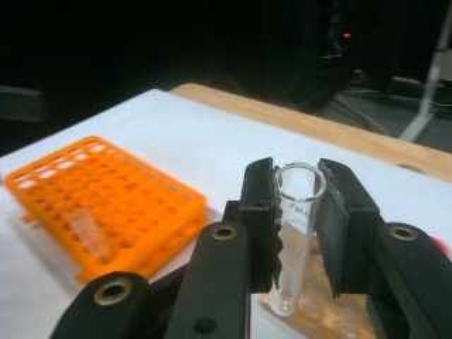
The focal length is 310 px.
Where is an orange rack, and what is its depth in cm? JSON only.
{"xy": [120, 215], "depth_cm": 31.1}
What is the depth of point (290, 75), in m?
1.633
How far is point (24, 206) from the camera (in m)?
0.343
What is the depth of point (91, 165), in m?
0.383
